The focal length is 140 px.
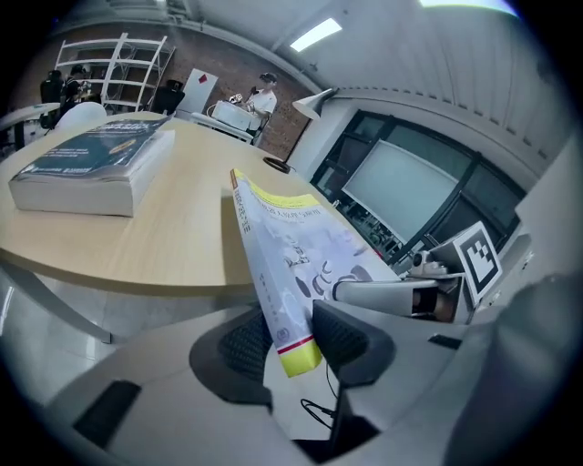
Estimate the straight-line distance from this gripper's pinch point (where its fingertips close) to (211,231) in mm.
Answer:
117

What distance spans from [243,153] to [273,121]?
344.6 centimetres

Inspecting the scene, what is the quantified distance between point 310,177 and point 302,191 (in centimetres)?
293.8

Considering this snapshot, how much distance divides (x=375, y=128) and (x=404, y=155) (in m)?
0.983

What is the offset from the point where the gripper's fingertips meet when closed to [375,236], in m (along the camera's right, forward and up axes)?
(1.415, 1.978, 0.021)

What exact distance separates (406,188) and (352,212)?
1041mm

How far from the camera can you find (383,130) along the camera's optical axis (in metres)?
1.888

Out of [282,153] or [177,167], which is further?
[282,153]

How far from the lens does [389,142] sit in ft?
6.391

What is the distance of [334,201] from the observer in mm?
2707

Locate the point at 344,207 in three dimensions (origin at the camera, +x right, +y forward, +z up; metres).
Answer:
(1.080, 2.613, 0.527)

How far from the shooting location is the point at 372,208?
2098 millimetres

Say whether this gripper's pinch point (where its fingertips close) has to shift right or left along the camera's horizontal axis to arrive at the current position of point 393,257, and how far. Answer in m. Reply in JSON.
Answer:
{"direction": "right", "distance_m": 1.451}

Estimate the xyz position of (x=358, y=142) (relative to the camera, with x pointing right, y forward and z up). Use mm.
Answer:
(1394, 2354, 1896)

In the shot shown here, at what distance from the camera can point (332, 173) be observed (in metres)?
2.933

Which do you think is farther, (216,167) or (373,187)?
(373,187)

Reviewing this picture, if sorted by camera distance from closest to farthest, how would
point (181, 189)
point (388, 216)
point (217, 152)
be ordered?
point (181, 189) → point (217, 152) → point (388, 216)

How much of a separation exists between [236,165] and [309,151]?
3.286 meters

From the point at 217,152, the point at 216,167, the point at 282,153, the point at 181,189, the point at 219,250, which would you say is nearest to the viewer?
the point at 219,250

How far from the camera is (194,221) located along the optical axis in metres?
0.139

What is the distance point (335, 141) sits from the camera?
271.6cm

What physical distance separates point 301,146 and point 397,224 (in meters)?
3.014

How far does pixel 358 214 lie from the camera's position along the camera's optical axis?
2.378 m

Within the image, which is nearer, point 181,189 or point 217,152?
point 181,189

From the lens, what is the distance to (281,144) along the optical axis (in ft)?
11.036

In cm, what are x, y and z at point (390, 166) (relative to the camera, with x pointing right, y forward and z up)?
(167.1, 187.1, 114.7)
